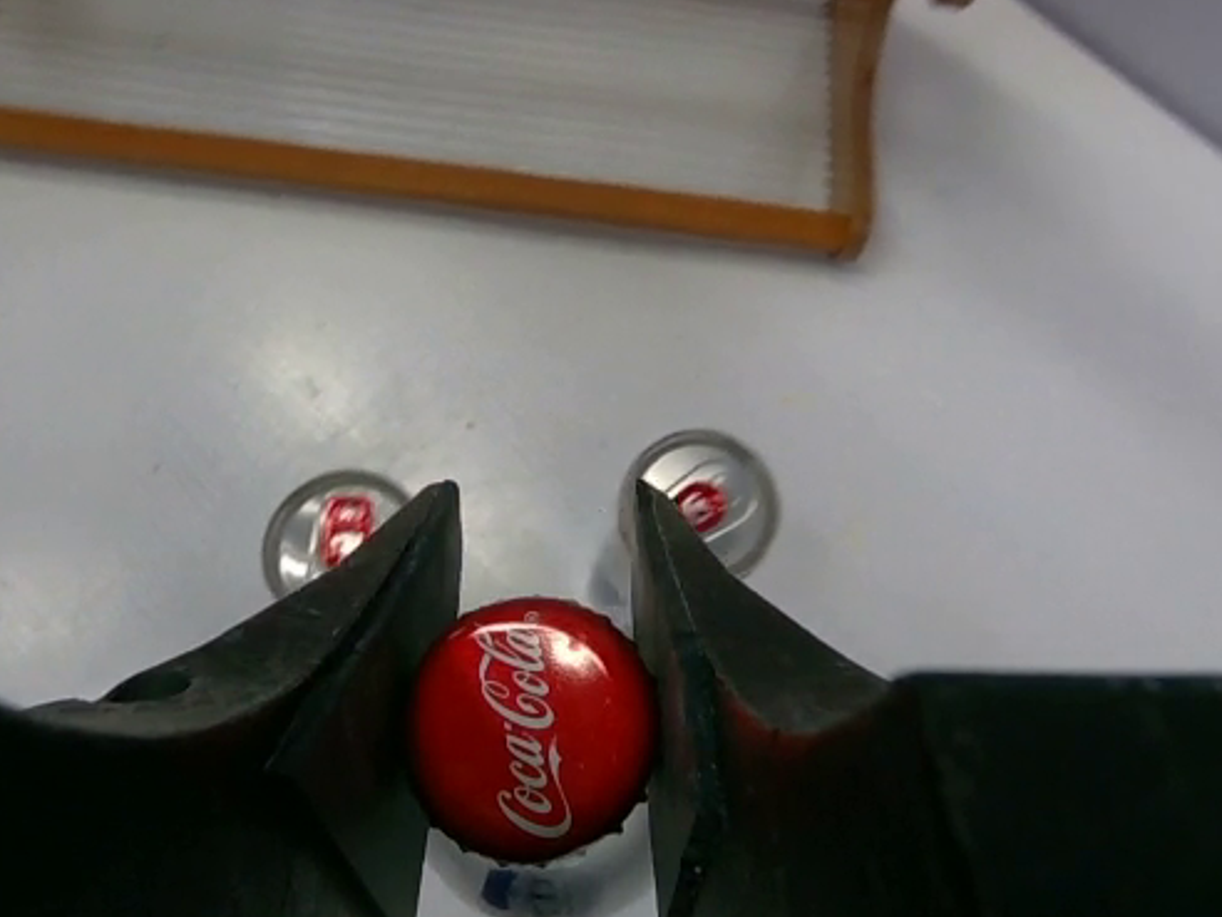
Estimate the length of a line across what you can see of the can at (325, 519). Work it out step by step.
Physical size ≈ 4.4 cm
Opposite edges: (266, 574), (374, 475)
Size in pixels = √((374 - 266)² + (574 - 475)²) = 147 px
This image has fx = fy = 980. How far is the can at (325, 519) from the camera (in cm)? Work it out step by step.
Distance from the camera = focal length × physical size / size in pixels = 980 × 4.4 / 147 = 29.3 cm
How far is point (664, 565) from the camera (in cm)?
10.8
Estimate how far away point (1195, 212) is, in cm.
53.3
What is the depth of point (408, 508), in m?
0.130
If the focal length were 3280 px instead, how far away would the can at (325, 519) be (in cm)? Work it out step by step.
Distance from the camera = focal length × physical size / size in pixels = 3280 × 4.4 / 147 = 98.2 cm
